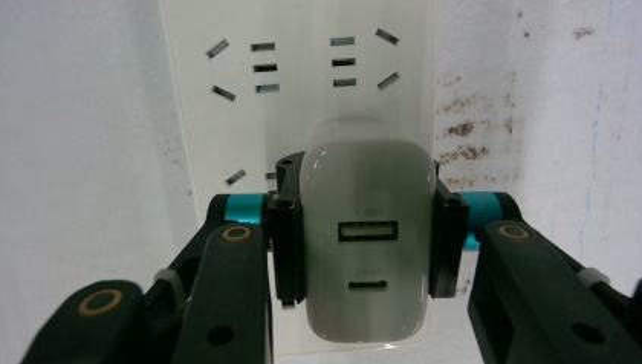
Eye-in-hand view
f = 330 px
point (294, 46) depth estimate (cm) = 11
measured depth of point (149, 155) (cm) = 14
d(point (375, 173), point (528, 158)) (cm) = 10
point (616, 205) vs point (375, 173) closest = point (375, 173)
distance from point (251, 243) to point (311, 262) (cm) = 2
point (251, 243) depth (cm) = 7
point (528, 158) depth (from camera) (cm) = 15
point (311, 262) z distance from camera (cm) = 9
